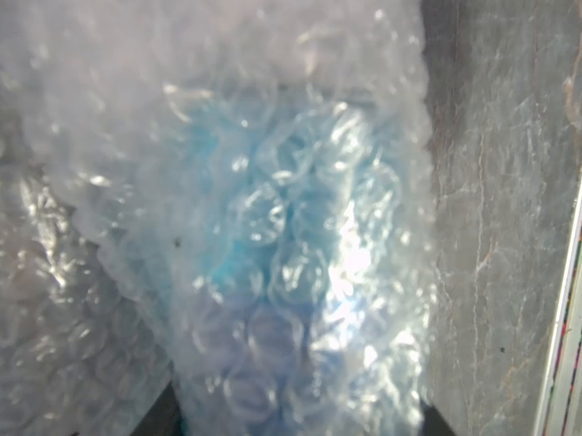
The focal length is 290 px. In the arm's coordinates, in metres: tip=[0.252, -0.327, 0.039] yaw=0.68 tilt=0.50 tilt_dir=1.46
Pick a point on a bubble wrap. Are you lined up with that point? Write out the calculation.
Bubble wrap: at (37, 364)
Spot straight below the gripper: (264, 334)
Gap right in the picture ≈ -0.073 m
Gap up in the picture ≈ 0.007 m, ignoring height (the point only appears below the landing spot because of the viewpoint)
Picture right, in the arm's axes = (cos(yaw), sin(yaw)) = (cos(0.68), sin(0.68)) = (0.778, 0.629)
Picture up, in the arm's axes = (-sin(yaw), cos(yaw)) = (-0.629, 0.778)
Move = gap right × picture right + gap up × picture up = -0.073 × (0.778, 0.629) + 0.007 × (-0.629, 0.778) = (-0.061, -0.040) m
Target = tip + move = (0.252, -0.327) + (-0.061, -0.040) = (0.191, -0.367) m
Length of the move = √((-0.061)² + (-0.040)²) = 0.073 m
Lined up (within 0.02 m)? 0.073 ≥ 0.02, so no
